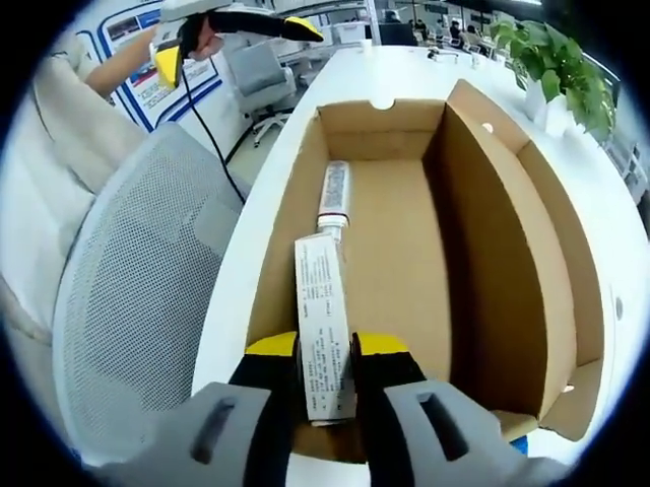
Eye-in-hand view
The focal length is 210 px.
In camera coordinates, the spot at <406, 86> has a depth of 42 cm.
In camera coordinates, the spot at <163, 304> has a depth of 18 cm.
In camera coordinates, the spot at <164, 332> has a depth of 17 cm.
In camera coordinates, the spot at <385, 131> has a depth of 22 cm.
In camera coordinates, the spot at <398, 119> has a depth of 21 cm.
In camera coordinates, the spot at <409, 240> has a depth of 19 cm.
